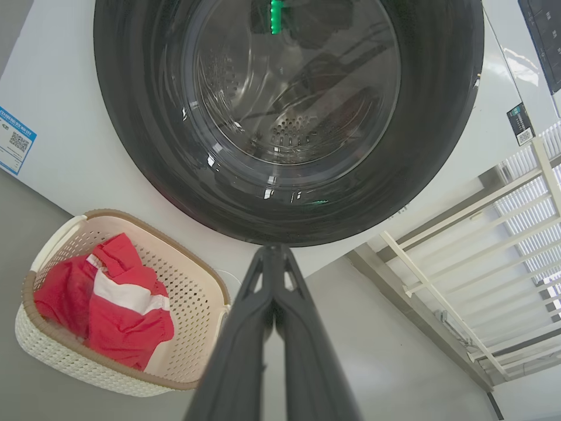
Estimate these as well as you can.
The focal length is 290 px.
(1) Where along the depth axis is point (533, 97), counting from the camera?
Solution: 368 millimetres.
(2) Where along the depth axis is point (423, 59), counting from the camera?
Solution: 321 millimetres.
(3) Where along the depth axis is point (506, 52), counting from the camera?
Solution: 337 millimetres.
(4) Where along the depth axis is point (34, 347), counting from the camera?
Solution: 319 millimetres.
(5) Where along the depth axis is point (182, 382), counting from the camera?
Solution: 375 millimetres.
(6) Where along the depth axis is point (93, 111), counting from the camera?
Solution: 395 millimetres.
